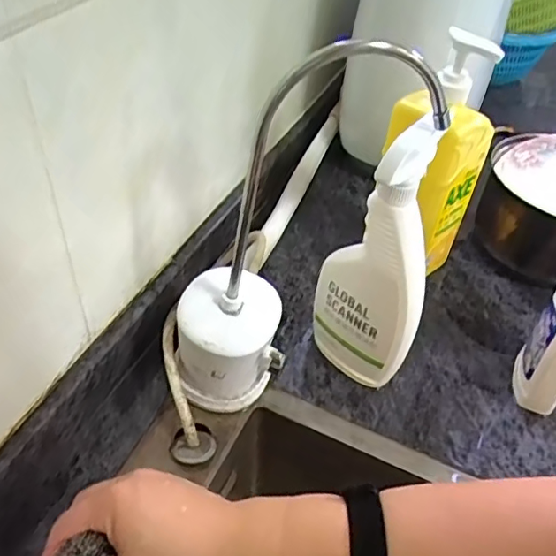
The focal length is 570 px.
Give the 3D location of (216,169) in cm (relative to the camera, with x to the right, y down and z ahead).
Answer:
(-7.0, -12.3, 64.2)

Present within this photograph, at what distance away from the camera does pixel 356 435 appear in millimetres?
535

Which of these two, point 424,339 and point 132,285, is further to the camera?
point 424,339

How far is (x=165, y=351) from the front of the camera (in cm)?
53.3

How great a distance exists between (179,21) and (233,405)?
0.349 m

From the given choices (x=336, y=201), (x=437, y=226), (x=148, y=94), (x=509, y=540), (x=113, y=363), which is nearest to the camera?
(x=509, y=540)

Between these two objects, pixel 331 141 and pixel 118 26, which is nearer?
pixel 118 26

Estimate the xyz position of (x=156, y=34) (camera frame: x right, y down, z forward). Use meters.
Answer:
(-0.098, -0.197, 0.461)

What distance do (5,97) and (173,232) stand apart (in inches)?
10.91

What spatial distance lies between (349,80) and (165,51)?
1.049 ft

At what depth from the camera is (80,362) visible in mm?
501

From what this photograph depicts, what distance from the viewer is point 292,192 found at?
29.74 inches

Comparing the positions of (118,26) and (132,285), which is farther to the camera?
(132,285)

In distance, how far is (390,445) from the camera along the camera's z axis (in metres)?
0.530

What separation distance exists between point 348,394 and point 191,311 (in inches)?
7.15

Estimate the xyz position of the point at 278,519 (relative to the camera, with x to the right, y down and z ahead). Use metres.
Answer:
(0.000, 0.143, 0.338)

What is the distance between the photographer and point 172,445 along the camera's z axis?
0.521m

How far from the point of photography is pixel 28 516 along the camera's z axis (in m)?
0.456

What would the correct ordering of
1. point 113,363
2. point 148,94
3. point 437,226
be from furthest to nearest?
1. point 437,226
2. point 113,363
3. point 148,94

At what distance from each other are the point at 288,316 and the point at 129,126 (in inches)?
10.43

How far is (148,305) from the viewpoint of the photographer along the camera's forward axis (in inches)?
21.83

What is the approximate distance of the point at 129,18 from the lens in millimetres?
421

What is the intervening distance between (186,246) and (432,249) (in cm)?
27.3
